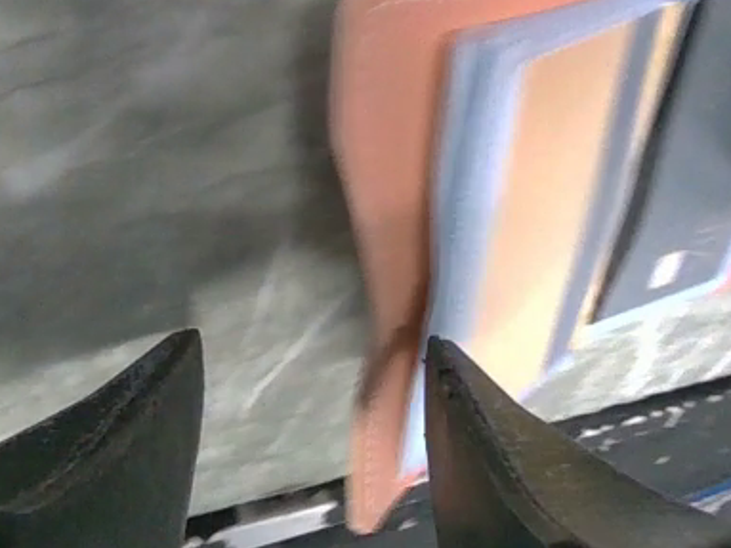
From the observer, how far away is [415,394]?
0.564ft

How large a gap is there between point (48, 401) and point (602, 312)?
134 mm

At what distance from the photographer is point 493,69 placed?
13.9cm

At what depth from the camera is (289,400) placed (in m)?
0.19

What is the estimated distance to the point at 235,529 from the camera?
0.670ft

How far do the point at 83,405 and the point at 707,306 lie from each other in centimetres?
21.0

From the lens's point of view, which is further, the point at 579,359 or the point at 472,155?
the point at 579,359

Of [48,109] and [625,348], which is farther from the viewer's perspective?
[625,348]

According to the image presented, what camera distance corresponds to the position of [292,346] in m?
0.18

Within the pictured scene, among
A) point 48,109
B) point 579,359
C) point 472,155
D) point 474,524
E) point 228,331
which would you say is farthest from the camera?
point 579,359

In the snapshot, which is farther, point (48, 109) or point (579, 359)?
point (579, 359)

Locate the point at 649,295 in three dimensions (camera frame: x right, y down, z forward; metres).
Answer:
(0.076, 0.006, 0.221)

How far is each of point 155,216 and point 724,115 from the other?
0.426 ft

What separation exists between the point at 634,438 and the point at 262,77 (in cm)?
20.7

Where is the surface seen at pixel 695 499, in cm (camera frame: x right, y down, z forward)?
(13.6, 9.3, 34.5)

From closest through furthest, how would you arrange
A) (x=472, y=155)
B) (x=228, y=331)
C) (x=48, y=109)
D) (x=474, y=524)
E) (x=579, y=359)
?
(x=474, y=524)
(x=48, y=109)
(x=472, y=155)
(x=228, y=331)
(x=579, y=359)

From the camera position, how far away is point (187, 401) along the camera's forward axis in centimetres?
13.1

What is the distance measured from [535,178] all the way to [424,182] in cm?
2.5

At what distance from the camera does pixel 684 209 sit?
203mm

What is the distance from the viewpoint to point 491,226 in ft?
0.52

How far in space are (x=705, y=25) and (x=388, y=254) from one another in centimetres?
8.1

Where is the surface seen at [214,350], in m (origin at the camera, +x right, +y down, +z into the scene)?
(-0.031, 0.015, 0.167)

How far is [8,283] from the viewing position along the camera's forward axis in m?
0.14
